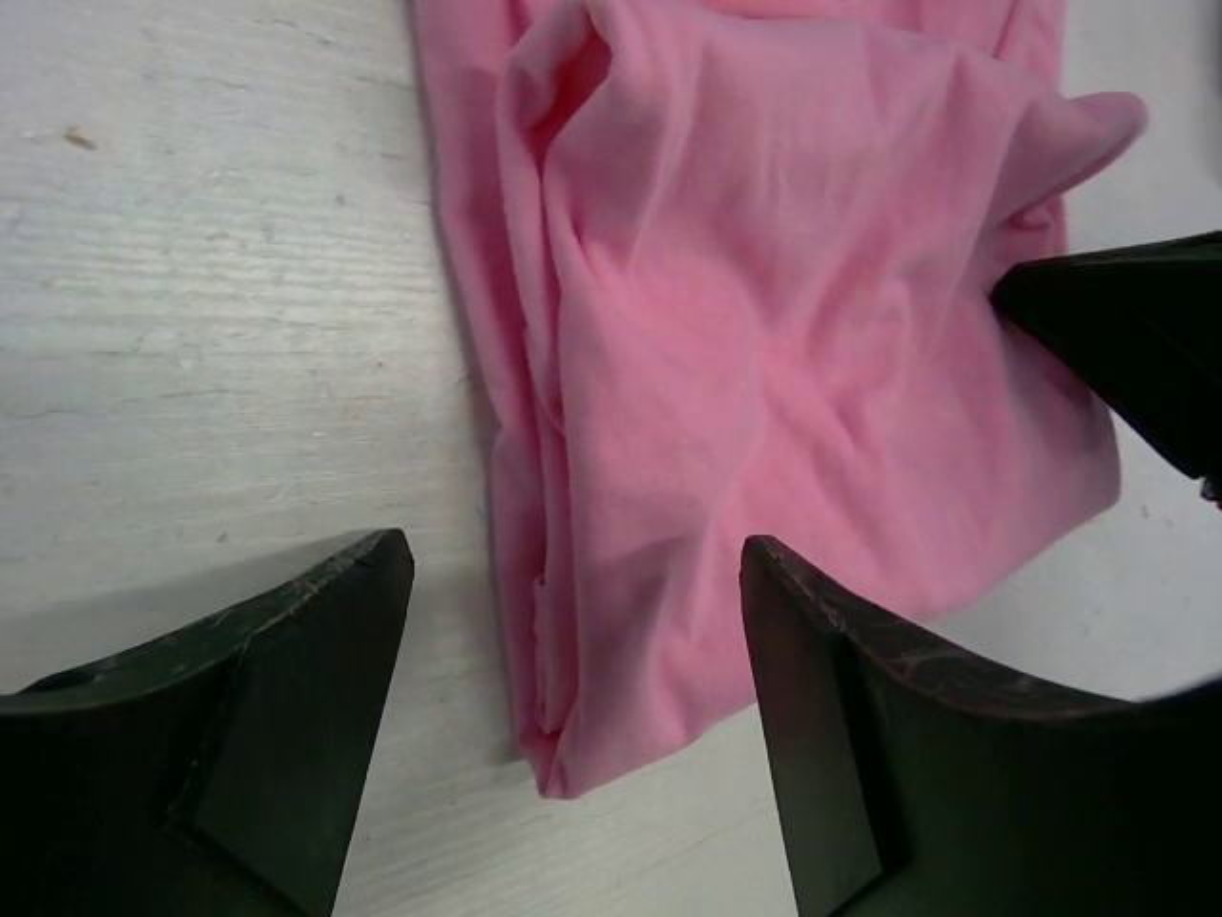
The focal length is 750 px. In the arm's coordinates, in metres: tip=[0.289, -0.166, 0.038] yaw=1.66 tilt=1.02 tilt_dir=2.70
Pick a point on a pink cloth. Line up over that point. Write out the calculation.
Pink cloth: at (736, 218)
Spot straight below the gripper: (569, 550)
Gap right in the picture ≈ 0.037 m
Gap up in the picture ≈ 0.069 m
Picture right, in the arm's axes = (cos(yaw), sin(yaw)) = (cos(1.66), sin(1.66)) = (-0.089, 0.996)
Picture up, in the arm's axes = (-sin(yaw), cos(yaw)) = (-0.996, -0.089)
Move = gap right * picture right + gap up * picture up = 0.037 * (-0.089, 0.996) + 0.069 * (-0.996, -0.089) = (-0.072, 0.031) m
New position = tip + move = (0.289, -0.166) + (-0.072, 0.031) = (0.217, -0.135) m
Length of the move = sqrt((-0.072)^2 + 0.031^2) = 0.078 m
Lined up already (within 0.02 m)? 0.078 >= 0.02, so no
